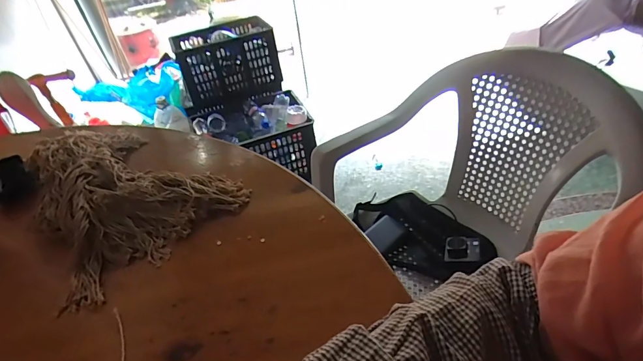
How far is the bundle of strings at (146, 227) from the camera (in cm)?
54.7
